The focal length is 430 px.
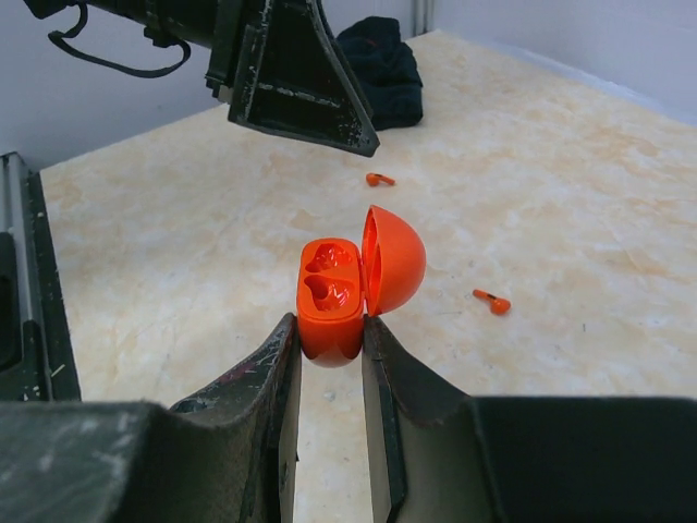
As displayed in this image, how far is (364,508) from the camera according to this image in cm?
26.3

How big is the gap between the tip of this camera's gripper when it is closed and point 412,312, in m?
0.220

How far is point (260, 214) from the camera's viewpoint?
18.43 inches

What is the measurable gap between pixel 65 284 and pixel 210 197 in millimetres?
174

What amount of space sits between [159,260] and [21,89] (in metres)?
0.375

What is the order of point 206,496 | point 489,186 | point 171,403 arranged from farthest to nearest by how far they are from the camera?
point 489,186, point 171,403, point 206,496

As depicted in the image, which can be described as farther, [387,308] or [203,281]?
[203,281]

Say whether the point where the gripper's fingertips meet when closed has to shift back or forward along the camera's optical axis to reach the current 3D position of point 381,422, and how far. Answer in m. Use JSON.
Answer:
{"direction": "back", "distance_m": 0.063}

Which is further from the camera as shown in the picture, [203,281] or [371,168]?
[371,168]

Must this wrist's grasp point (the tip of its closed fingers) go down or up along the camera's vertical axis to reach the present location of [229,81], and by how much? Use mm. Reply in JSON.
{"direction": "up", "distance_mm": 118}

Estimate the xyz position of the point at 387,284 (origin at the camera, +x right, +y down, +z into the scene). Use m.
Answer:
(0.011, 0.006, 0.122)

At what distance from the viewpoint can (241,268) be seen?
0.415 metres

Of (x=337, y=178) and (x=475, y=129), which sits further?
(x=475, y=129)

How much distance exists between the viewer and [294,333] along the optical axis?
0.128 metres

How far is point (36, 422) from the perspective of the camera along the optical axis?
32 millimetres

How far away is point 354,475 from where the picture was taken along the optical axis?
27.6cm

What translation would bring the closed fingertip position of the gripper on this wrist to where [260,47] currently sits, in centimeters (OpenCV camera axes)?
(-3.9, -12.5, 5.6)

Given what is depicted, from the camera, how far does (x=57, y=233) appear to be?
480 millimetres

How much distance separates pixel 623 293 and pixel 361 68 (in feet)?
1.351

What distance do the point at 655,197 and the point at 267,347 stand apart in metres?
0.469

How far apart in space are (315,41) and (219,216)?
293 mm

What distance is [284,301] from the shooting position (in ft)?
1.252

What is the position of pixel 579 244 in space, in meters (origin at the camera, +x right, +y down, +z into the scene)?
(0.216, -0.019, 0.395)

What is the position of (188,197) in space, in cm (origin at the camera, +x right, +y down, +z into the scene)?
(-18.8, -7.9, 50.2)

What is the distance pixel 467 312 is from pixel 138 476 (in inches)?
13.49

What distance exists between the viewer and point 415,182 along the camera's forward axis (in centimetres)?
48.1

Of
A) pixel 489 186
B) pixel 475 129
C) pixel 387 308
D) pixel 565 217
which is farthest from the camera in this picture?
pixel 475 129
